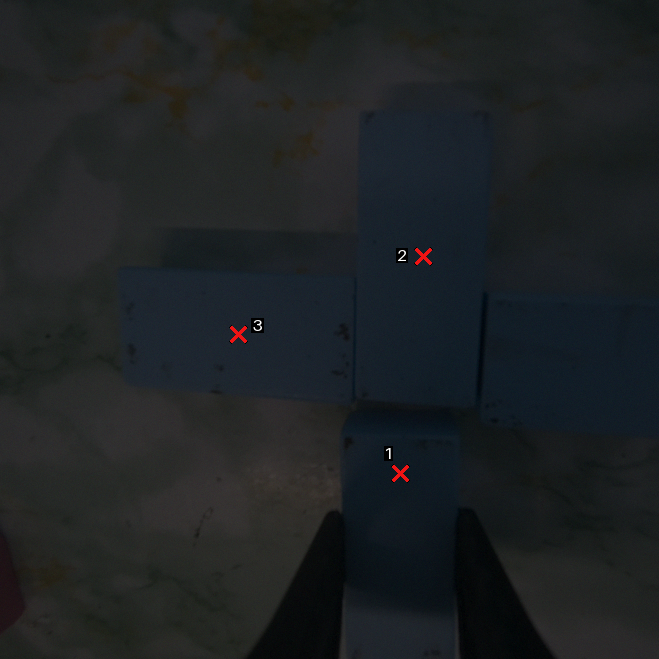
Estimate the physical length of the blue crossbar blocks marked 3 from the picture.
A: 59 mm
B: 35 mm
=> A
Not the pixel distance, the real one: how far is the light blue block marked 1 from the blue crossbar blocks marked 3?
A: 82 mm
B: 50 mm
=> B
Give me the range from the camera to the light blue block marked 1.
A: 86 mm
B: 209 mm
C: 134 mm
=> A
